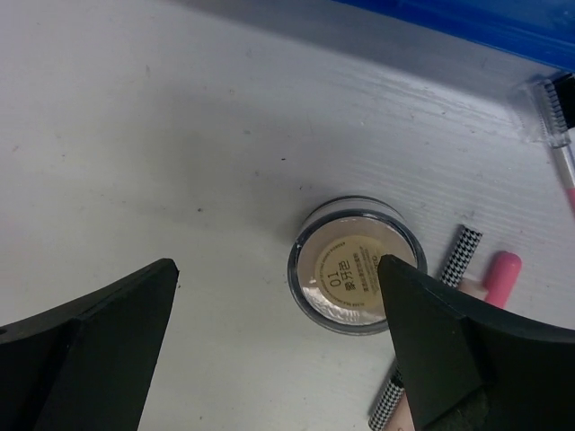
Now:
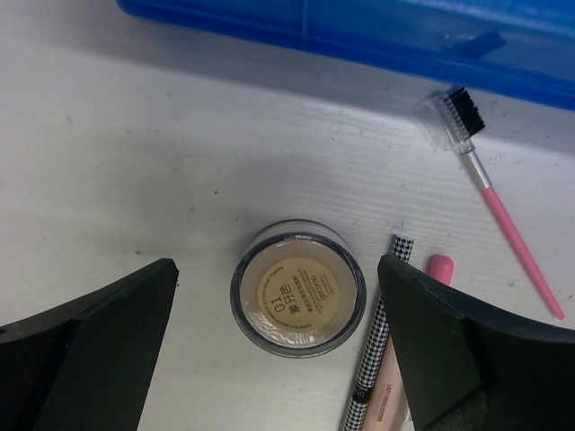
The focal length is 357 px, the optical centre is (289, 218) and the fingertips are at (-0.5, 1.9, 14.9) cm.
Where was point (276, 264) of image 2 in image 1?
[338, 239]
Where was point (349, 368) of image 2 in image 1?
[391, 351]
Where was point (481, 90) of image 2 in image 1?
out of view
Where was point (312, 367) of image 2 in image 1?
[358, 345]
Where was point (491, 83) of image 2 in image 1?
out of view
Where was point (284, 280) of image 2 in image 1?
[344, 256]
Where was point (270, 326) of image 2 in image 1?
[324, 300]
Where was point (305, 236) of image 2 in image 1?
[370, 215]
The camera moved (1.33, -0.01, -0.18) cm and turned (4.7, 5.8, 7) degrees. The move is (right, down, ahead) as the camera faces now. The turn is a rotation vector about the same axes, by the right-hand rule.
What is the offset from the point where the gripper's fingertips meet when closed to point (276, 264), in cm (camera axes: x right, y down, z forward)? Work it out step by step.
Match in image 1: (338, 239)
Lens distortion: small
Corrected for the turn = (338, 239) rotated by (-4.7, -5.8, -7) degrees = (306, 264)
Disparity in x = 306 - 276 = 30 px
Pixels from centre = 306 - 289 = 17 px
Depth = (focal length * move right - pixels from centre * move ahead) / disparity = (357 * 1.33 - 17 * (-0.18)) / 30 = (474.81 - (-3.06)) / 30 = 477.87 / 30 = 15.9 cm
Right of the camera = (x - centre x) * depth / focal length = (276 - 289) * 15.9 / 357 = -0.6 cm
Down from the camera = (y - centre y) * depth / focal length = (264 - 218) * 15.9 / 357 = 2.0 cm
Offset = (right, down, depth) - fingertips = (-0.6, 2.0, 15.9) - (-0.5, 1.9, 14.9) = (-0.1, 0.1, 1.0) cm
Would closing now pinch that exact spot? maybe
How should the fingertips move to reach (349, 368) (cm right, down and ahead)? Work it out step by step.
Match in image 1: (391, 351)
Lens distortion: small
Corrected for the turn = (391, 351) rotated by (-4.7, -5.8, -7) degrees = (373, 370)
Disparity in x = 373 - 349 = 24 px
Pixels from centre = 373 - 289 = 84 px
Depth = (focal length * move right - pixels from centre * move ahead) / disparity = (357 * 1.33 - 84 * (-0.18)) / 24 = (474.81 - (-15.12)) / 24 = 489.93 / 24 = 20.4 cm
Right of the camera = (x - centre x) * depth / focal length = (349 - 289) * 20.4 / 357 = 3.4 cm
Down from the camera = (y - centre y) * depth / focal length = (368 - 218) * 20.4 / 357 = 8.6 cm
Offset = (right, down, depth) - fingertips = (3.4, 8.6, 20.4) - (-0.5, 1.9, 14.9) = (3.9, 6.7, 5.5) cm
Would closing now pinch that exact spot? no
